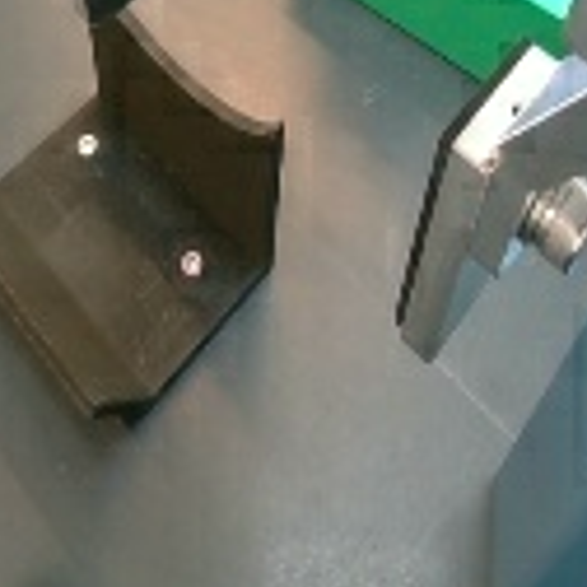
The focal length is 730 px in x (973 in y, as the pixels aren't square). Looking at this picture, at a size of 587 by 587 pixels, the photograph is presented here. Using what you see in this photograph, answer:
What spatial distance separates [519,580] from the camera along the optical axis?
26.3 centimetres

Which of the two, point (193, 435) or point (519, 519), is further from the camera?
point (193, 435)

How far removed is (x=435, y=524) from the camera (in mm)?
302

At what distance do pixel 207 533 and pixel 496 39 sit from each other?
0.241 m

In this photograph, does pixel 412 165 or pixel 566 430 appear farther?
pixel 412 165

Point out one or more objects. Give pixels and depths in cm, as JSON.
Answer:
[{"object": "dark fixture", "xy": [114, 235], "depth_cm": 33.7}]

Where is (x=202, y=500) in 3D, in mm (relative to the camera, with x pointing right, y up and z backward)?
(-37, -63, -296)

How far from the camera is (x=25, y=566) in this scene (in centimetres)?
27.8

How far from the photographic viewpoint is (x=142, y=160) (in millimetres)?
356

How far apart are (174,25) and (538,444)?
262 millimetres

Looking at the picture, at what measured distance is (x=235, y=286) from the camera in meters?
0.332

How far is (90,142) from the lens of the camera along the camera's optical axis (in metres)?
0.353

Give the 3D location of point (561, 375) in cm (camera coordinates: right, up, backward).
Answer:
(8.9, -2.0, -25.3)

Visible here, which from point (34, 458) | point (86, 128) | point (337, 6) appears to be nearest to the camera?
point (34, 458)

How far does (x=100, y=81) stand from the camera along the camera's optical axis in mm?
359

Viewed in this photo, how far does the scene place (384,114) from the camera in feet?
1.288

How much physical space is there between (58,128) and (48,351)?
128mm

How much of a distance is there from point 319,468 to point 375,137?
0.143 meters
